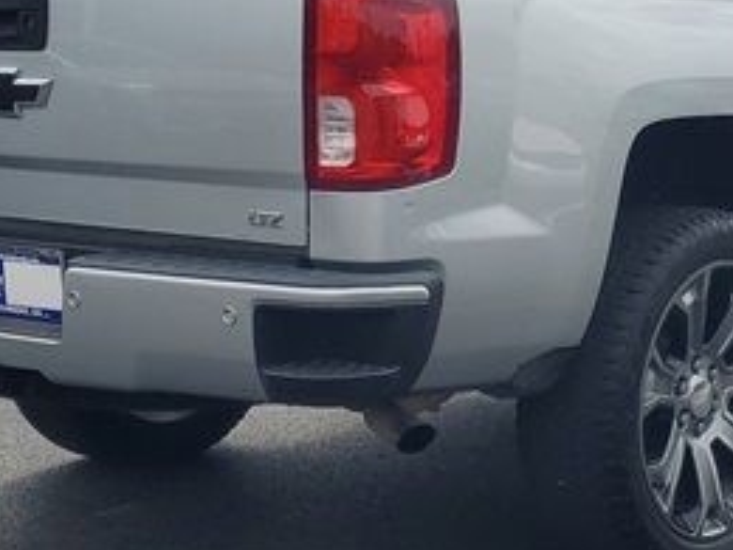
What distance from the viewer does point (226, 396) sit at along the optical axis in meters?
3.79

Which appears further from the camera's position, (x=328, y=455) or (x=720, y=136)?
(x=328, y=455)

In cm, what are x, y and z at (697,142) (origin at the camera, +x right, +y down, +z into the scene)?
(81, -32, 454)

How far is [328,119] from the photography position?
3637 mm

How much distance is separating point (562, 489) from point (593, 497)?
72 mm

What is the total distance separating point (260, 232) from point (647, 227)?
974mm

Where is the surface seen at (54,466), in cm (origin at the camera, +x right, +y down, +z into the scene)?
(-88, 54, 552)

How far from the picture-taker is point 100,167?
3975 millimetres

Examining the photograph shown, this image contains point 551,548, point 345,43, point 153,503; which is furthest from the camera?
point 153,503

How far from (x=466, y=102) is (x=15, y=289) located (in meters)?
1.10

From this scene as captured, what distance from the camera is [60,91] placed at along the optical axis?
401 cm

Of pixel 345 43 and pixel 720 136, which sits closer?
pixel 345 43

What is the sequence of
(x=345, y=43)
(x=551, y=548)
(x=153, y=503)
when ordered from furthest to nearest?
(x=153, y=503)
(x=551, y=548)
(x=345, y=43)

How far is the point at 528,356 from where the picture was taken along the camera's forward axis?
3927 millimetres

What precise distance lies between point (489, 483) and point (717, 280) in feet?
3.85

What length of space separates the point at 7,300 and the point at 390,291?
989mm

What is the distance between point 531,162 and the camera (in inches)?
151

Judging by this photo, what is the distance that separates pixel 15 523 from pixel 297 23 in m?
1.88

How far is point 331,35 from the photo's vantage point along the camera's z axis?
3.60m

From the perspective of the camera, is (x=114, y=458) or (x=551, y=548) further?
(x=114, y=458)

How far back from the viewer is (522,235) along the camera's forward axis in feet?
12.5

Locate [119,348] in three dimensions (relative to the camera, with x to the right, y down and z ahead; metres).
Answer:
(-0.49, 0.14, 3.85)

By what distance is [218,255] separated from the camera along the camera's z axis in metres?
3.83
